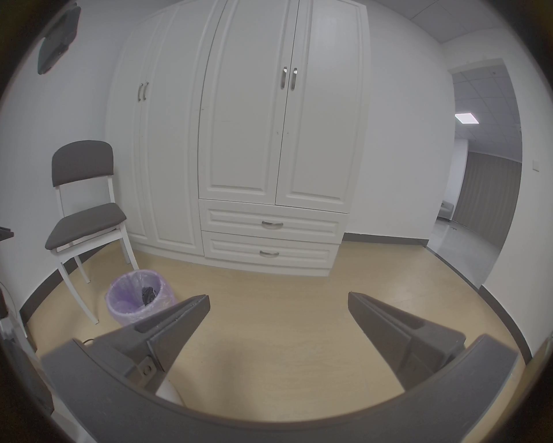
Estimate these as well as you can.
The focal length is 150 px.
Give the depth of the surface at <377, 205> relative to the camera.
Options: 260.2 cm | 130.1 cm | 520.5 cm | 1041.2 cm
130.1 cm
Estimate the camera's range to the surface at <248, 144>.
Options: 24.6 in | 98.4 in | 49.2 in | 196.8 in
24.6 in
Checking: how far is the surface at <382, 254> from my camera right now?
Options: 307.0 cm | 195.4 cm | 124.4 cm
124.4 cm
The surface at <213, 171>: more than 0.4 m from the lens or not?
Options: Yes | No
Yes
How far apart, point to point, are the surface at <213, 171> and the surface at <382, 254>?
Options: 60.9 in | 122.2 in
60.9 in
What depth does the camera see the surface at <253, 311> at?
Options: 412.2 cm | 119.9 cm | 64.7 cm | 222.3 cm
64.7 cm
